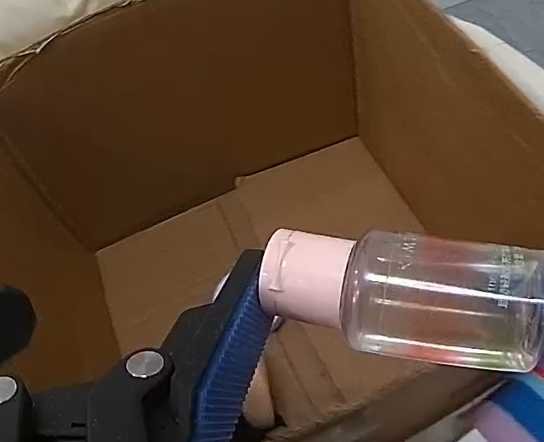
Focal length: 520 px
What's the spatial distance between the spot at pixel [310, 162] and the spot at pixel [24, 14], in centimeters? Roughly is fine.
It's about 32 cm.
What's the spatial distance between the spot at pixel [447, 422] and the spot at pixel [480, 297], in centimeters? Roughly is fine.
It's about 27 cm.
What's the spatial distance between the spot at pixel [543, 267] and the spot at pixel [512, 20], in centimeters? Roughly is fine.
It's about 130 cm.
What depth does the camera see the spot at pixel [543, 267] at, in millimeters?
Close to 96 mm.
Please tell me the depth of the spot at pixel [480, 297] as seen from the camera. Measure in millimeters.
The depth is 97 mm.
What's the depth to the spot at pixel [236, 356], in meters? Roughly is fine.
Looks like 0.10 m.
